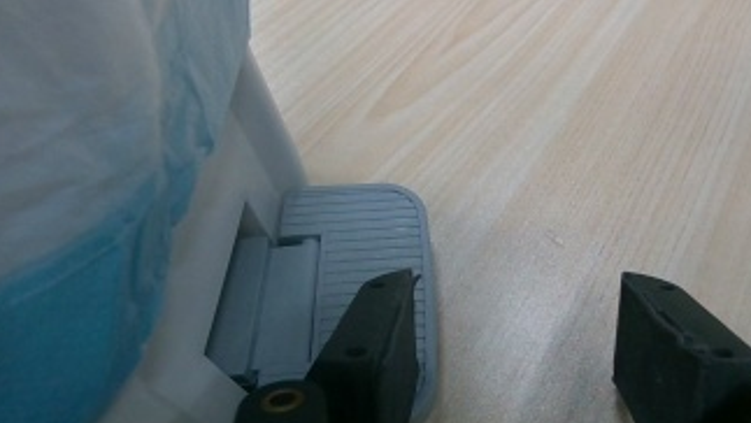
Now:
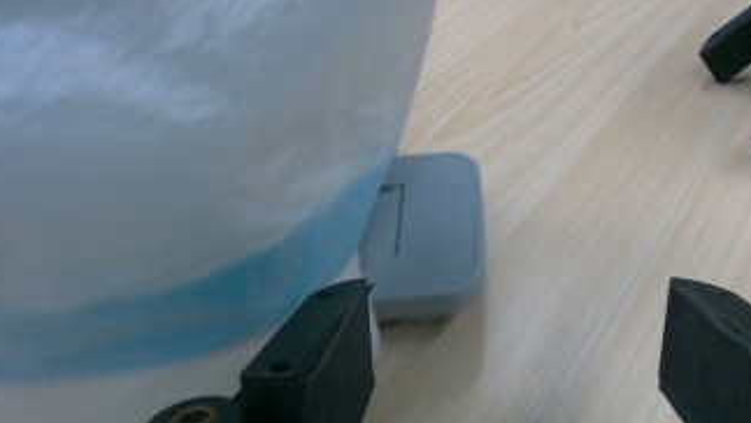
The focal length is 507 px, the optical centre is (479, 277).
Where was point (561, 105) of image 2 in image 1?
[537, 53]
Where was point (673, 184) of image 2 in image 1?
[702, 150]
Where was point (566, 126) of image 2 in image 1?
[545, 81]
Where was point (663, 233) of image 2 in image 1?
[697, 227]
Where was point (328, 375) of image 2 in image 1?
on the gripper
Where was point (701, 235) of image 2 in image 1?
out of view
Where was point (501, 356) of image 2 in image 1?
out of view
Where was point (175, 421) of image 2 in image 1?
on the gripper
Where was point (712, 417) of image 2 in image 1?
on the gripper
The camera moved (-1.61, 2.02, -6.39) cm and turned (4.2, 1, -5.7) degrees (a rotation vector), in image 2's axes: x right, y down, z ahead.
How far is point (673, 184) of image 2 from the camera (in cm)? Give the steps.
Same point in image 1: (702, 150)
Lens distortion: small
Corrected for the turn = (702, 150) rotated by (-4.2, -1, 5.7) degrees = (698, 211)
Shift in y = 211 − 184 = 27 px
Pixels from centre = 211 − 277 = -66 px
Depth = (focal length × move down − pixels from centre × move ahead) ÷ shift = (507 × 2.02 − (-66) × (-6.39)) ÷ 27 = (1024.14 − 421.74) ÷ 27 = 602.4 ÷ 27 = 22.3 cm
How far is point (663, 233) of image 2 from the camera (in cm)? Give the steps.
Same point in image 1: (697, 227)
Lens distortion: small
Corrected for the turn = (697, 227) rotated by (-4.2, -1, 5.7) degrees = (688, 286)
Shift in y = 286 − 233 = 53 px
Pixels from centre = 286 − 277 = 9 px
Depth = (focal length × move down − pixels from centre × move ahead) ÷ shift = (507 × 2.02 − 9 × (-6.39)) ÷ 53 = (1024.14 − (-57.51)) ÷ 53 = 1081.65 ÷ 53 = 20.4 cm
